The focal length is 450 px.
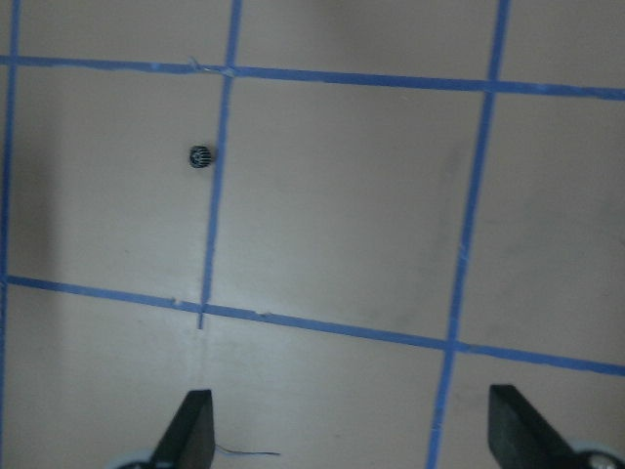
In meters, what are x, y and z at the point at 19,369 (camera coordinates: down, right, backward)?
(0.155, -0.338, -0.516)

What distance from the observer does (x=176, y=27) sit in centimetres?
44.5

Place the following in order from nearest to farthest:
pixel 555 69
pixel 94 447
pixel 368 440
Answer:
pixel 555 69
pixel 368 440
pixel 94 447

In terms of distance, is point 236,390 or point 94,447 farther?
point 94,447

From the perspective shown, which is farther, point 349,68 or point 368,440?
point 368,440

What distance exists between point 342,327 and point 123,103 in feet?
1.039

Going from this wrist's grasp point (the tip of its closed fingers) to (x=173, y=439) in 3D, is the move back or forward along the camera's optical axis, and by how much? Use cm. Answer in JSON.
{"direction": "back", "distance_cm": 4.4}

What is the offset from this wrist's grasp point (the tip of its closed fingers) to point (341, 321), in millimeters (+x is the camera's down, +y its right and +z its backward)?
(28, 14, -285)

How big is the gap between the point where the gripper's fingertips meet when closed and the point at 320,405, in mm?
318

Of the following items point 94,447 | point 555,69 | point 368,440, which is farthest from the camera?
point 94,447

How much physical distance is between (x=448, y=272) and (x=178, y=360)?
29.1cm

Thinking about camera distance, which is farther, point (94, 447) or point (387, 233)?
point (94, 447)

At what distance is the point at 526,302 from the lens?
41.2 cm

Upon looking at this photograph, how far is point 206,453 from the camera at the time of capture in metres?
0.137

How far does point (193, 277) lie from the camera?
467mm

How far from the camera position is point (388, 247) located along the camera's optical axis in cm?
43.0

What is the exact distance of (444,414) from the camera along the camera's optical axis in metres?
0.435

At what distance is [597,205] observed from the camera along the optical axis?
15.52 inches

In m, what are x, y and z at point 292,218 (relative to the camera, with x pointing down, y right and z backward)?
(-0.016, -0.021, -0.443)

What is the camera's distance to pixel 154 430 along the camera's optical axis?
0.493 meters

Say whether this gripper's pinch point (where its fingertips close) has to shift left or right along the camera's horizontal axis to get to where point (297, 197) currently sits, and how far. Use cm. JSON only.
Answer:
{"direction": "left", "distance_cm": 2.8}

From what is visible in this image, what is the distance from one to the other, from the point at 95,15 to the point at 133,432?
1.452ft

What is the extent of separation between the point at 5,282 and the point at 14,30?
274mm

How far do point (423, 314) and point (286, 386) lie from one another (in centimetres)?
15.6

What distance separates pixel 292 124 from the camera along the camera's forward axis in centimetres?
43.4

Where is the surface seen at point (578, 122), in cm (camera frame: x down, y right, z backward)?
(-9.6, 22.8, -39.0)

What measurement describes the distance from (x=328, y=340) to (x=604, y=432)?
0.264 metres
